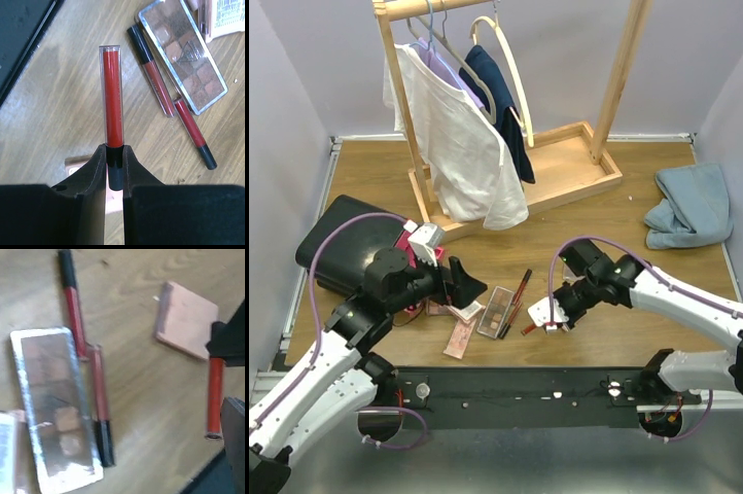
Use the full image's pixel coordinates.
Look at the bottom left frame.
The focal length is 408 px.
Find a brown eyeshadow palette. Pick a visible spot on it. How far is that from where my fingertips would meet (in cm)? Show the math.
Where the fingertips would meet: at (105, 406), depth: about 14.9 cm
Brown eyeshadow palette: at (55, 410), depth: about 32.5 cm
Ahead = object depth - fingertip depth = 32.5 - 14.9 = 17.6 cm
Right of the fingertips: about -4.7 cm
Down from the fingertips: about 2.6 cm
Straight-line distance = sqrt(ahead^2 + right^2 + down^2) = sqrt(17.6^2 + (-4.7)^2 + 2.6^2) = 18.4 cm
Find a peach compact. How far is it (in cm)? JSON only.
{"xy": [185, 318], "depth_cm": 41.3}
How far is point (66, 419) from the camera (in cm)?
32.7
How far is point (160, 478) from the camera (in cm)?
36.6
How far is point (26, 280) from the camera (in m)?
0.350
